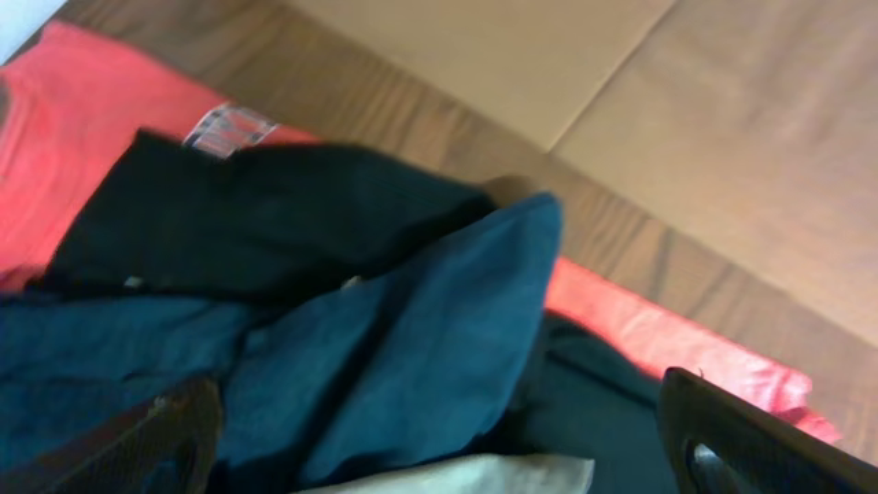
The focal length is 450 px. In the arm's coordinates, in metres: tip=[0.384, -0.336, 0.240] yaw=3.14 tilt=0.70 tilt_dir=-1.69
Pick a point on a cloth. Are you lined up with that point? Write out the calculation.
Cloth: at (89, 89)
Going straight down, the gripper lands at: (406, 383)
Error right in the image: about -0.249 m
Error up in the image: about 0.214 m
Image right, in the arm's axes = (cos(yaw), sin(yaw)) = (cos(3.14), sin(3.14)) = (-1.000, 0.002)
Image up, in the arm's axes = (-sin(yaw), cos(yaw)) = (-0.002, -1.000)
Move = error right * image right + error up * image up = -0.249 * (-1.000, 0.002) + 0.214 * (-0.002, -1.000) = (0.249, -0.214) m
New position = tip + move = (0.384, -0.336) + (0.249, -0.214) = (0.633, -0.550) m
Distance to move = sqrt(0.249^2 + (-0.214)^2) = 0.328 m
Lined up (within 0.02 m)? 0.328 >= 0.02, so no
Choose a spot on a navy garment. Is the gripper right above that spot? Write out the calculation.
Navy garment: at (366, 376)
Going straight down, the gripper lands at: (406, 383)
Error right in the image: about -0.023 m
Error up in the image: about 0.003 m
Image right, in the arm's axes = (cos(yaw), sin(yaw)) = (cos(3.14), sin(3.14)) = (-1.000, 0.002)
Image up, in the arm's axes = (-sin(yaw), cos(yaw)) = (-0.002, -1.000)
Move = error right * image right + error up * image up = -0.023 * (-1.000, 0.002) + 0.003 * (-0.002, -1.000) = (0.023, -0.003) m
New position = tip + move = (0.384, -0.336) + (0.023, -0.003) = (0.407, -0.339) m
Distance to move = sqrt(0.023^2 + (-0.003)^2) = 0.023 m
Lined up (within 0.02 m)? 0.023 >= 0.02, so no
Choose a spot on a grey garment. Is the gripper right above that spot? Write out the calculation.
Grey garment: at (480, 474)
Going straight down, the gripper lands at: (406, 383)
Error right in the image: about 0.046 m
Error up in the image: about -0.053 m
Image right, in the arm's axes = (cos(yaw), sin(yaw)) = (cos(3.14), sin(3.14)) = (-1.000, 0.002)
Image up, in the arm's axes = (-sin(yaw), cos(yaw)) = (-0.002, -1.000)
Move = error right * image right + error up * image up = 0.046 * (-1.000, 0.002) + (-0.053) * (-0.002, -1.000) = (-0.046, 0.053) m
New position = tip + move = (0.384, -0.336) + (-0.046, 0.053) = (0.338, -0.283) m
Distance to move = sqrt((-0.046)^2 + 0.053^2) = 0.070 m
Lined up (within 0.02 m)? 0.070 >= 0.02, so no
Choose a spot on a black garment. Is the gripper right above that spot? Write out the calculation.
Black garment: at (261, 225)
Going straight down, the gripper lands at: (406, 383)
Error right in the image: about -0.110 m
Error up in the image: about 0.111 m
Image right, in the arm's axes = (cos(yaw), sin(yaw)) = (cos(3.14), sin(3.14)) = (-1.000, 0.002)
Image up, in the arm's axes = (-sin(yaw), cos(yaw)) = (-0.002, -1.000)
Move = error right * image right + error up * image up = -0.110 * (-1.000, 0.002) + 0.111 * (-0.002, -1.000) = (0.110, -0.111) m
New position = tip + move = (0.384, -0.336) + (0.110, -0.111) = (0.494, -0.447) m
Distance to move = sqrt(0.110^2 + (-0.111)^2) = 0.156 m
Lined up (within 0.02 m)? 0.156 >= 0.02, so no
